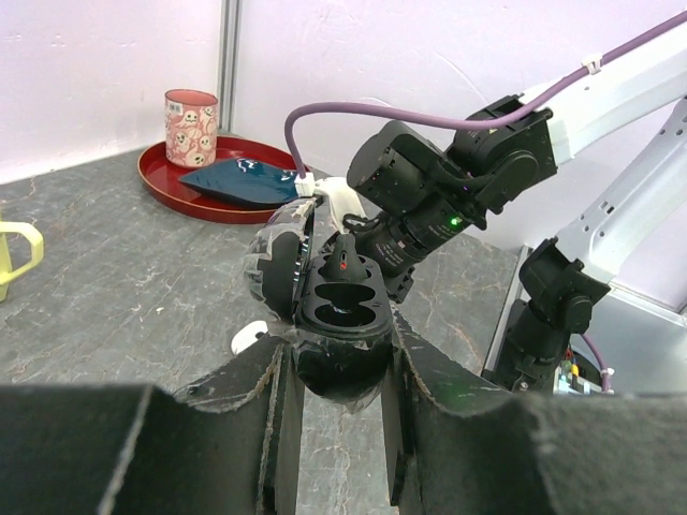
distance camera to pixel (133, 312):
46.4 centimeters
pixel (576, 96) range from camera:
33.5 centimeters
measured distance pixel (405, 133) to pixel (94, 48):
61.4 centimeters
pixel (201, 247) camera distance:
58.6 centimeters
